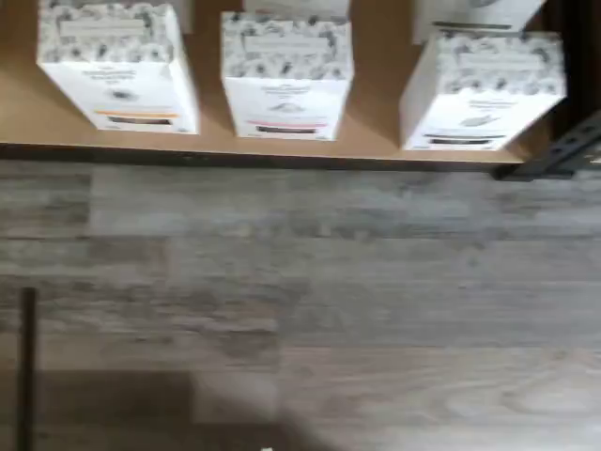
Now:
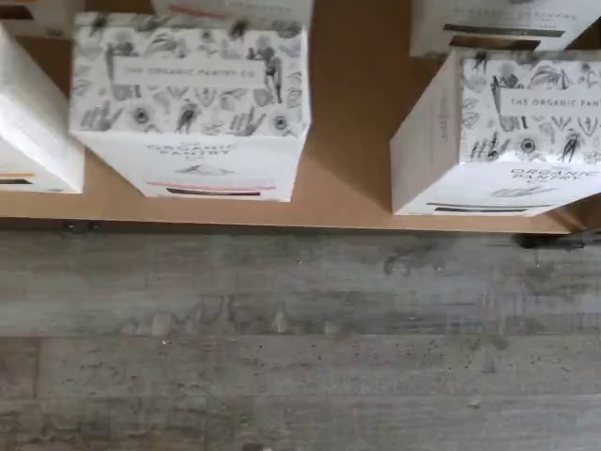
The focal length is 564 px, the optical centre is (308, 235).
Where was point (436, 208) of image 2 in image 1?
[429, 140]
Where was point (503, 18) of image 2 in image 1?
[470, 17]
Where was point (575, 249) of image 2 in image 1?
[531, 181]
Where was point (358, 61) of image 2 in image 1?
[379, 47]
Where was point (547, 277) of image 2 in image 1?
[512, 201]
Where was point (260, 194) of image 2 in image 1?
[316, 131]
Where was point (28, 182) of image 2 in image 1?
[169, 123]
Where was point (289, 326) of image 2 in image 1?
[332, 232]
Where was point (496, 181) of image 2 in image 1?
[461, 110]
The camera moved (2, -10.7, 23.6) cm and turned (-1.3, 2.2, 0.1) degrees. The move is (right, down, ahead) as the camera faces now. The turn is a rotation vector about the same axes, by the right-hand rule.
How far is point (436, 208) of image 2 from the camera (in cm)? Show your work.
In image 1: (429, 140)
Lens distortion: small
Without the rotation = (429, 140) rotated by (1.3, -2.2, -0.1) degrees = (407, 127)
Disparity in y = 127 - 208 = -81 px
Pixels from centre = 127 - 235 = -108 px
Depth = (focal length * move down - pixels from centre * move ahead) / disparity = (564 * (-10.7) - (-108) * 23.6) / (-81) = (-6034.8 - (-2548.8)) / (-81) = -3486 / (-81) = 43.0 cm
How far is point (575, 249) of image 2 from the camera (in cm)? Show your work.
In image 1: (531, 181)
Lens distortion: small
Without the rotation = (531, 181) rotated by (1.3, -2.2, -0.1) degrees = (507, 169)
Disparity in y = 169 - 249 = -80 px
Pixels from centre = 169 - 235 = -66 px
Depth = (focal length * move down - pixels from centre * move ahead) / disparity = (564 * (-10.7) - (-66) * 23.6) / (-80) = (-6034.8 - (-1557.6)) / (-80) = -4477.2 / (-80) = 56.0 cm
